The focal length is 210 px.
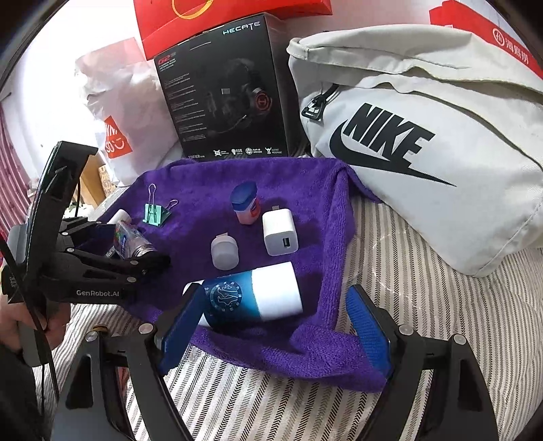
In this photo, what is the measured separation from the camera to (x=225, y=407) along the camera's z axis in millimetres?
97

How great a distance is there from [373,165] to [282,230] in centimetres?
10.6

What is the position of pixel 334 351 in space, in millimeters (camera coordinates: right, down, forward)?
(27, 56, 83)

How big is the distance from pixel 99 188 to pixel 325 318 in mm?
985

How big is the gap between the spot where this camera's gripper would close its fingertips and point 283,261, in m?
0.04

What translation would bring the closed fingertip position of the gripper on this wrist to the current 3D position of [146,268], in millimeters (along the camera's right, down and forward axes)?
(-114, -3, 26)

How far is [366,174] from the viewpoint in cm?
18.6

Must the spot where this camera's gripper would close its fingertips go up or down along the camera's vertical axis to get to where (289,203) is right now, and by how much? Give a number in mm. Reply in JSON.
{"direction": "up", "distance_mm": 66}

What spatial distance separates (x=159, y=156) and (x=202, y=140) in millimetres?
100

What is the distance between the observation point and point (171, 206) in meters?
0.27

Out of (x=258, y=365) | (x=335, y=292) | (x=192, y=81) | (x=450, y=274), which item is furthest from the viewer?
(x=192, y=81)

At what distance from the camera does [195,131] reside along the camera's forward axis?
316mm

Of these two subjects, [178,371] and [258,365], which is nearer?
[258,365]

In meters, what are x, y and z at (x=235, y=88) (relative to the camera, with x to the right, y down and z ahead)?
(-0.058, -0.204, 0.244)

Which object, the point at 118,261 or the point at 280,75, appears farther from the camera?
the point at 280,75

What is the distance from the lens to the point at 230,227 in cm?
21.3

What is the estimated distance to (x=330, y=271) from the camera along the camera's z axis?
123mm

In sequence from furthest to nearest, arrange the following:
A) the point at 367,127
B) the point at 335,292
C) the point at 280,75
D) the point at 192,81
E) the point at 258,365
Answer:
the point at 192,81 > the point at 280,75 > the point at 367,127 > the point at 335,292 > the point at 258,365

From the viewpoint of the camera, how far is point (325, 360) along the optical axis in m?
0.08

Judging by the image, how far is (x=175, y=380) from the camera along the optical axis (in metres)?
0.11

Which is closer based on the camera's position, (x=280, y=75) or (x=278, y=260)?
(x=278, y=260)

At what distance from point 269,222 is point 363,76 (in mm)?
191

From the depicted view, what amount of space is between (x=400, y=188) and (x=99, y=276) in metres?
0.25

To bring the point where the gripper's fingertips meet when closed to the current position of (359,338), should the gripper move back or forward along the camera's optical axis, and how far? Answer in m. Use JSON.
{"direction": "back", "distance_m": 0.043}

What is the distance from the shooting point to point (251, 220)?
0.675 feet

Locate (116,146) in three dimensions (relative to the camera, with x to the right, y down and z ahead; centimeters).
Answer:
(-29.4, -15.5, 27.9)

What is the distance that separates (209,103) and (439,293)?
373mm
